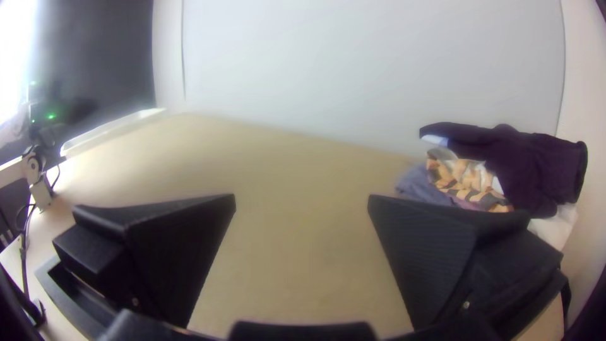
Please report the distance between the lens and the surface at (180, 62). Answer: 117.1 cm, roughly.
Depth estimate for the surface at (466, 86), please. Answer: It's about 49.7 cm away.
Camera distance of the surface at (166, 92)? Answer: The surface at (166, 92) sits about 137.7 cm away.
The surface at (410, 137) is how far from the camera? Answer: Around 63.8 cm.
